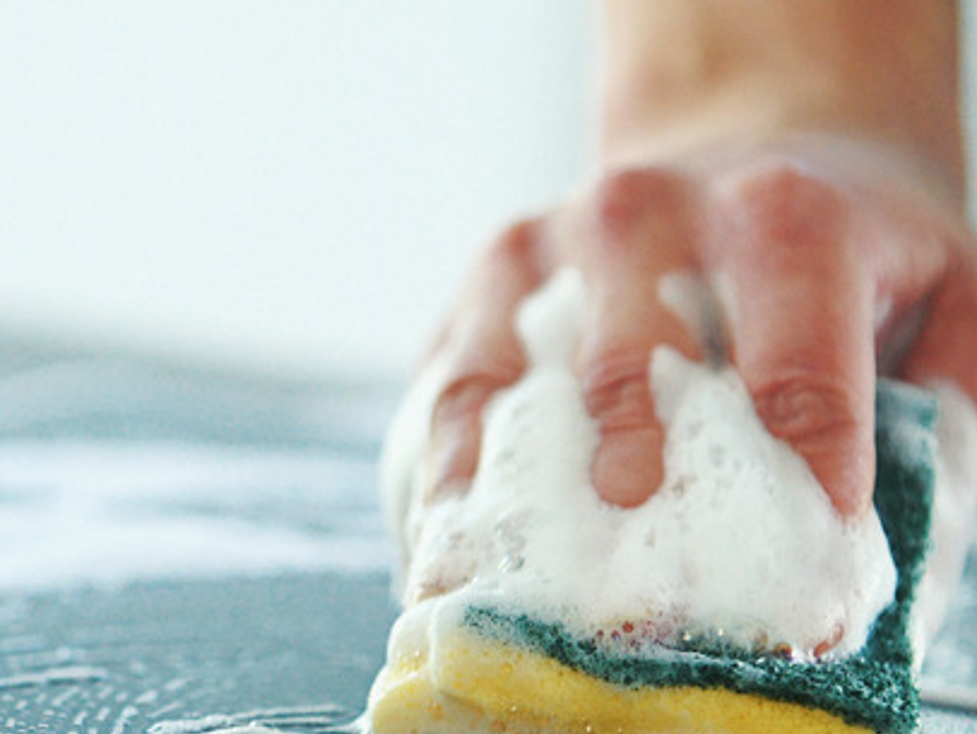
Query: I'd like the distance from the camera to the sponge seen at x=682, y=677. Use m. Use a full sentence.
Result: From where the picture was taken, the sponge seen at x=682, y=677 is about 0.409 m away.
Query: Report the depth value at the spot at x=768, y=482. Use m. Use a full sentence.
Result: The camera is separated from the spot at x=768, y=482 by 0.421 m.
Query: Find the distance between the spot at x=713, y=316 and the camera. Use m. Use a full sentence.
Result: In camera coordinates, the spot at x=713, y=316 has a depth of 0.453 m.
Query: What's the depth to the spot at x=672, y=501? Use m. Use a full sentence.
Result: The scene depth at the spot at x=672, y=501 is 0.421 m.
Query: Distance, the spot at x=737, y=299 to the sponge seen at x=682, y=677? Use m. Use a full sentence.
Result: In the real scene, the spot at x=737, y=299 and the sponge seen at x=682, y=677 are separated by 0.068 m, point to point.
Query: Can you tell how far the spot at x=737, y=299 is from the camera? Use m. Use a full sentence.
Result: The camera sees the spot at x=737, y=299 at a depth of 0.446 m.
